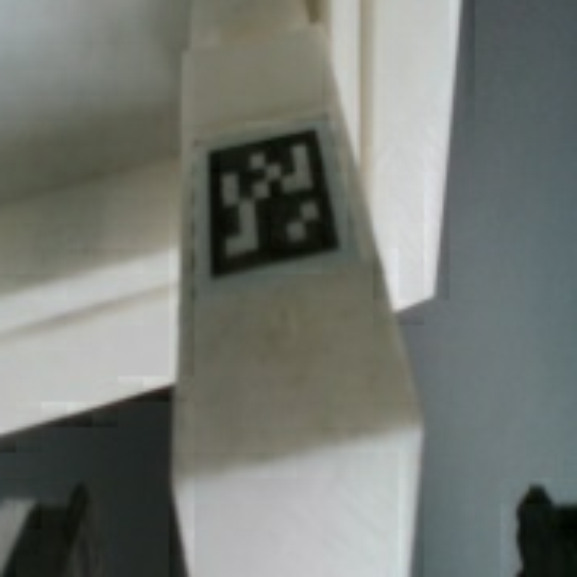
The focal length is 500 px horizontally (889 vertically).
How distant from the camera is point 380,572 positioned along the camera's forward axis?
73 millimetres

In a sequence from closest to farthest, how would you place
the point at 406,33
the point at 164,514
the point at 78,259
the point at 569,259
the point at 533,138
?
the point at 406,33 → the point at 78,259 → the point at 533,138 → the point at 569,259 → the point at 164,514

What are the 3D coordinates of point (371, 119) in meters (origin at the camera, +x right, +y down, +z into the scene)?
(0.021, -0.024, 0.126)

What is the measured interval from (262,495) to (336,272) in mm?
23

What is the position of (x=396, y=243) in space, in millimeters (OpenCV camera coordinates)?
(31, -7, 143)

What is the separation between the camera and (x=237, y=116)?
0.096 metres

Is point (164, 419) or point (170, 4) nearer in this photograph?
point (170, 4)

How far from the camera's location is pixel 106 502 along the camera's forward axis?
0.714ft

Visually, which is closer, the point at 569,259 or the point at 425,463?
the point at 569,259

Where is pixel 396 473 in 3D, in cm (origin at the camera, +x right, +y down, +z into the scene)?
(1.4, 1.3, 6.6)

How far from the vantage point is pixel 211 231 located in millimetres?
82

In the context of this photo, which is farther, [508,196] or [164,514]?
[164,514]

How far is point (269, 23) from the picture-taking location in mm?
113

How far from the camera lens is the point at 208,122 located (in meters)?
0.096

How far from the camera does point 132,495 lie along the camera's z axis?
0.717 feet

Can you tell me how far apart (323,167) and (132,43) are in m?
0.076

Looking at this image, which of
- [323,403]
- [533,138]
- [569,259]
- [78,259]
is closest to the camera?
[323,403]

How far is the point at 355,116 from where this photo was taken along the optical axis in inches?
4.93

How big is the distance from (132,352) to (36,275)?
0.094 feet

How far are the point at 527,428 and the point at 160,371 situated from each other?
176mm

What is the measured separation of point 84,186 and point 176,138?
30 mm

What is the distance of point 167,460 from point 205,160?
0.138 metres

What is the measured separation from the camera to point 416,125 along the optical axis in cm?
12.8
